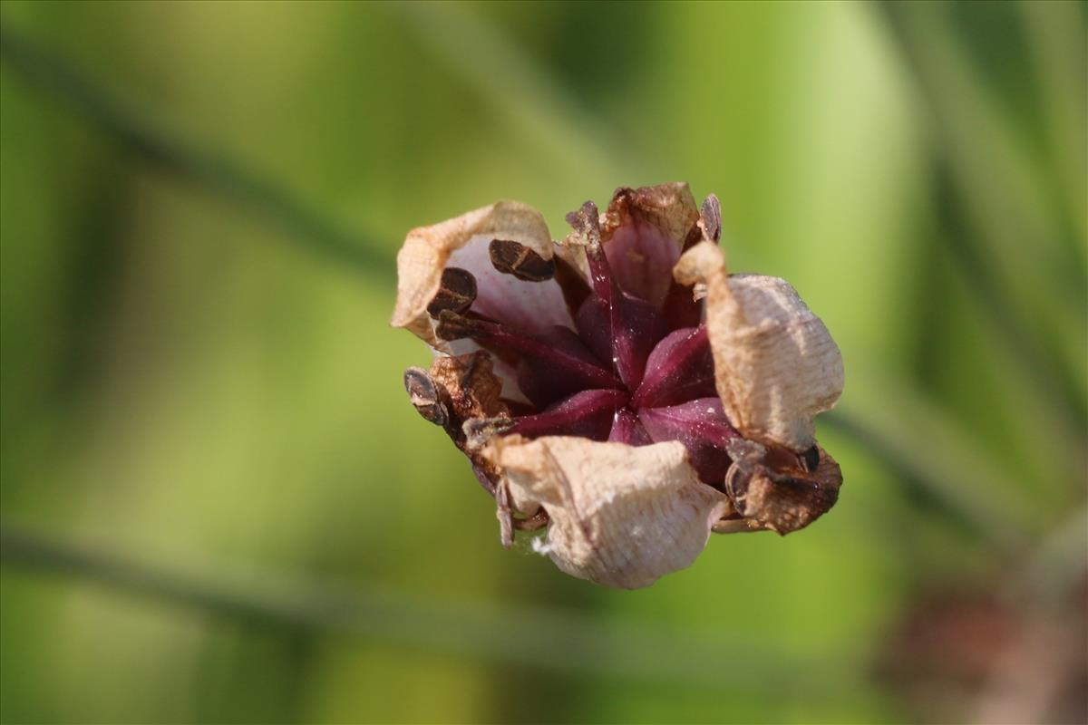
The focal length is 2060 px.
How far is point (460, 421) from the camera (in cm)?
7.3
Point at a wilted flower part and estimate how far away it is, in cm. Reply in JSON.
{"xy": [621, 380], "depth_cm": 7.4}
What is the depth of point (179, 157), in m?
0.096
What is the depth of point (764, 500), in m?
0.068
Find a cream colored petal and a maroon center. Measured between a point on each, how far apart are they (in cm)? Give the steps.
Cream colored petal: pixel (610, 506), depth ≈ 6.6 cm
Maroon center: pixel (614, 354), depth ≈ 7.5 cm
Offset across the image ≈ 0.5 cm
Depth offset = 7.5 − 6.6 = 0.9 cm
Straight-line distance = √(offset across the image² + depth offset²) = √(0.5² + 0.9²) = 1.0 cm
